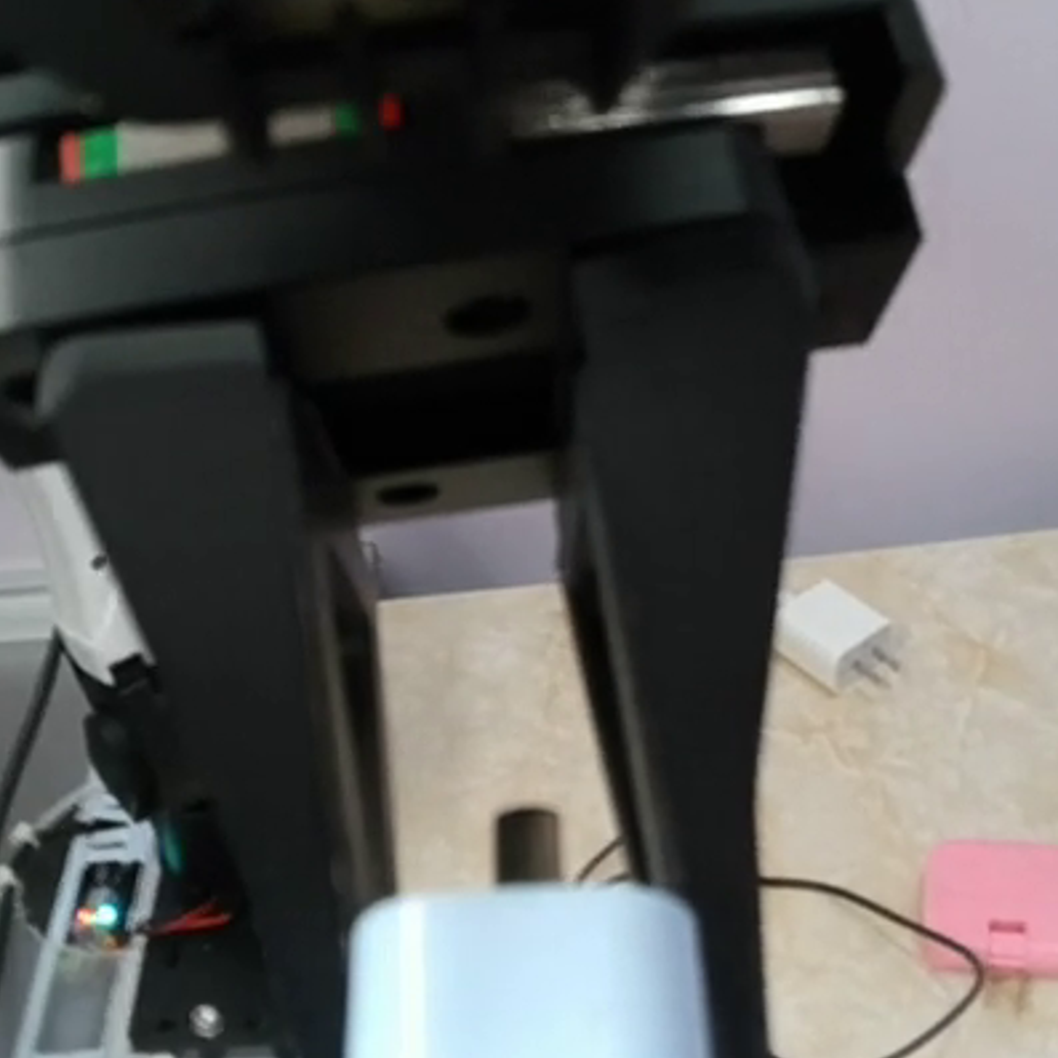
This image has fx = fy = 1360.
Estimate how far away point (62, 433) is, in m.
0.108
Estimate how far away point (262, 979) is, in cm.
51.4
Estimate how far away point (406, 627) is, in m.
0.697
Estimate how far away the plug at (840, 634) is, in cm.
65.8
